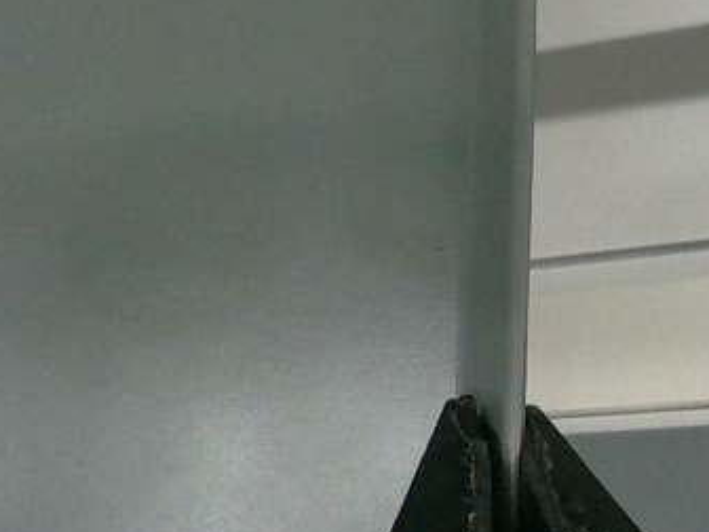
<question>Depth reading at the spot at <446, 271>, in inches?</question>
<answer>approx. 4.3 in</answer>
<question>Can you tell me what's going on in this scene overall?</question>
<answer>A large, smooth grey surface with a raised edge fills most of the view, with a soft sheen toward the bottom. Dark gripper fingers sit on either side of that edge, and pale surfaces crossed by darker bands are visible on the right.</answer>
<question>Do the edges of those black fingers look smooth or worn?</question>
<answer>Worn and ragged</answer>
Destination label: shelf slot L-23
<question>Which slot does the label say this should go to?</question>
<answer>Shelf slot L-23</answer>
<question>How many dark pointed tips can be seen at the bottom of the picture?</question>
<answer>There are two dark pointed tips at the bottom.</answer>
<question>Please report the distance between the lens and the spot near <96, 138>. (Unit: inches)</question>
<answer>approx. 5.0 in</answer>
